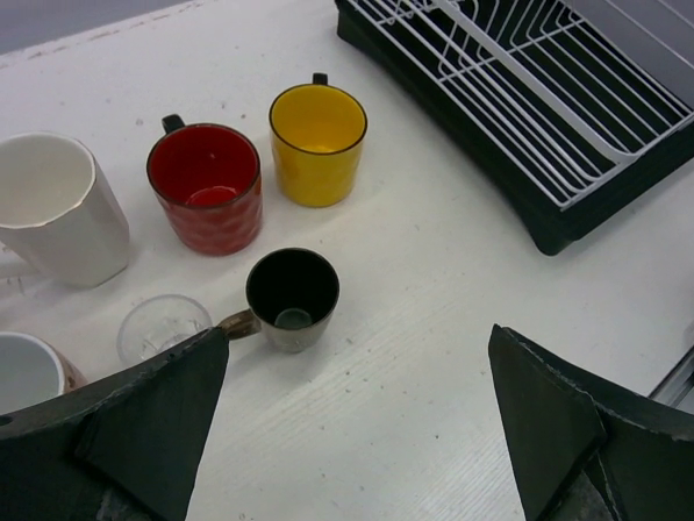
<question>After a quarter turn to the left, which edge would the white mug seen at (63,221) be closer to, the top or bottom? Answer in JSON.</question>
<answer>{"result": "bottom"}</answer>
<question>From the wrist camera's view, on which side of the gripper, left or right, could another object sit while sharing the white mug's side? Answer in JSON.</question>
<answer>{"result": "left"}</answer>
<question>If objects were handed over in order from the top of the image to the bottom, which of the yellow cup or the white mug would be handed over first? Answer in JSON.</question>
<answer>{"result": "the yellow cup"}</answer>
